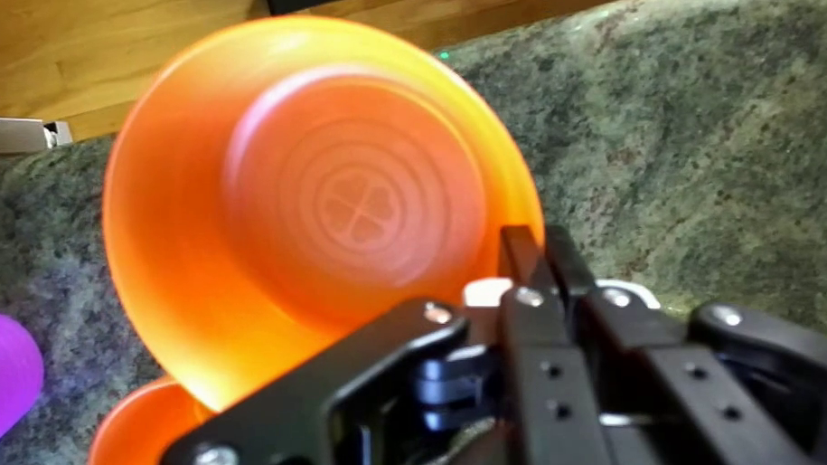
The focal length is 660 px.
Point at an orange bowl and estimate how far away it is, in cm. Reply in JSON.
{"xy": [319, 184], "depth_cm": 20.7}
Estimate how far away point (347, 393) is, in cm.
9.8
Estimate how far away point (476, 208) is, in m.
0.20
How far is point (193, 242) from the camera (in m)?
0.20
